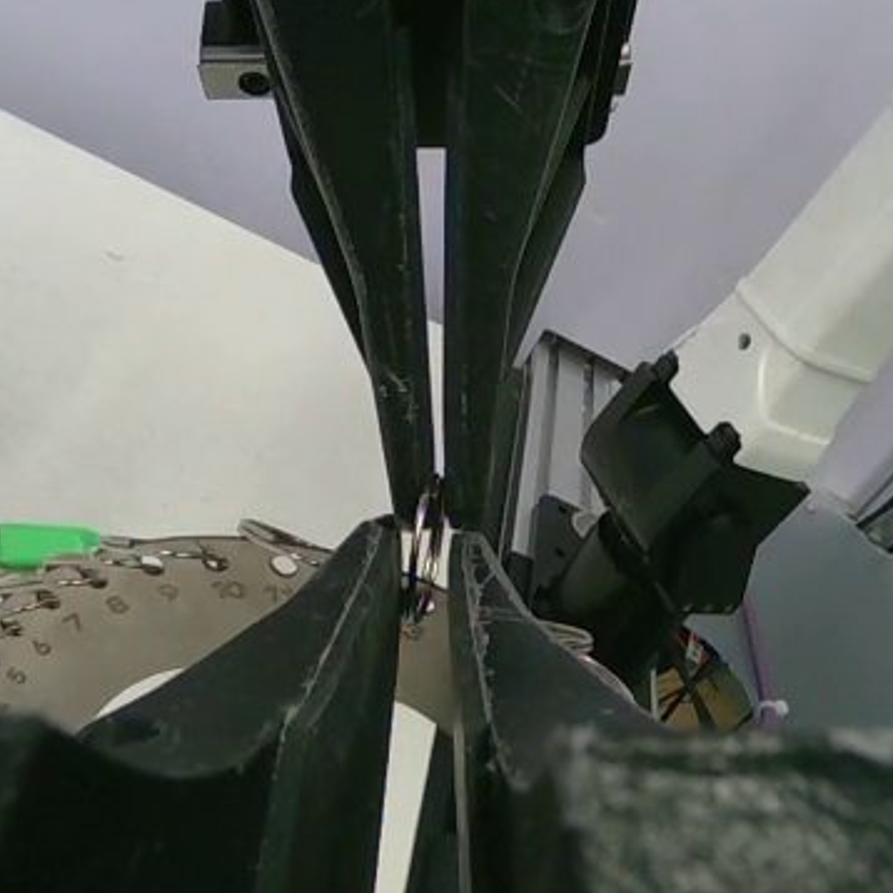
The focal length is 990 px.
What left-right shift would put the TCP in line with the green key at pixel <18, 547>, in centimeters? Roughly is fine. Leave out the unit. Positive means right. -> -17
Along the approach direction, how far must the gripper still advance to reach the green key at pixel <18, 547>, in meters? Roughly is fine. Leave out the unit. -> 0.13
